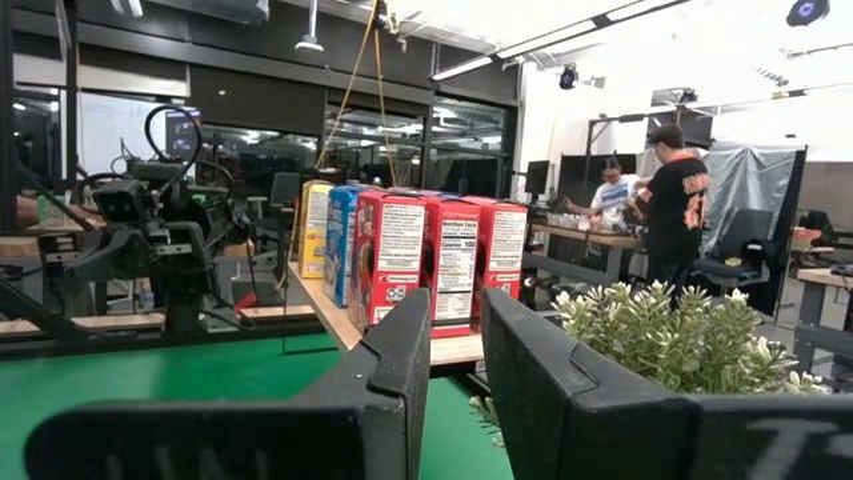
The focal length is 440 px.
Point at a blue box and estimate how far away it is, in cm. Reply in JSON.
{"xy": [341, 194], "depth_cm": 45.4}
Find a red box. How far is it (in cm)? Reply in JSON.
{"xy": [389, 214], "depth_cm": 34.7}
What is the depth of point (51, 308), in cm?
61.3
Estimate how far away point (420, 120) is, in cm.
510.3
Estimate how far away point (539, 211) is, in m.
4.094
